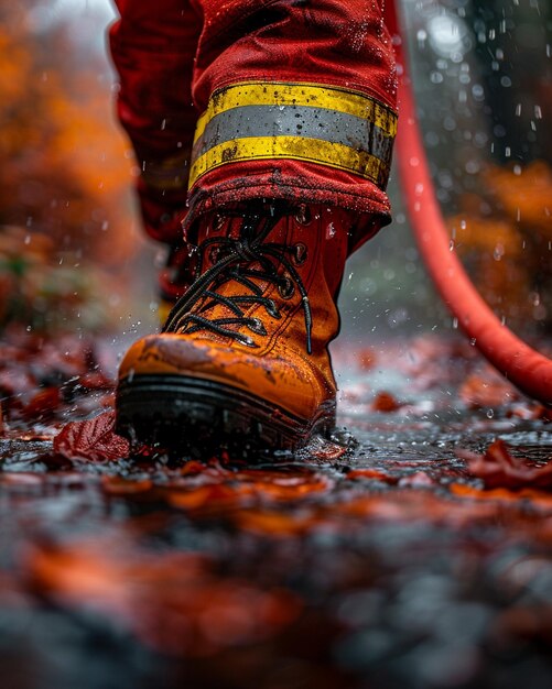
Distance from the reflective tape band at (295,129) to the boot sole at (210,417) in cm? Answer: 29.0
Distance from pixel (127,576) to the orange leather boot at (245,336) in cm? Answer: 34.8
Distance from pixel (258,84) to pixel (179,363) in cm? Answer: 29.2
